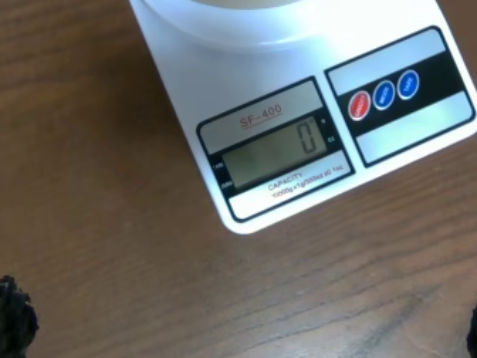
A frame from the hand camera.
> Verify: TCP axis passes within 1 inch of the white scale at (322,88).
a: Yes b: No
b
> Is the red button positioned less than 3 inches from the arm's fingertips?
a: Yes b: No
b
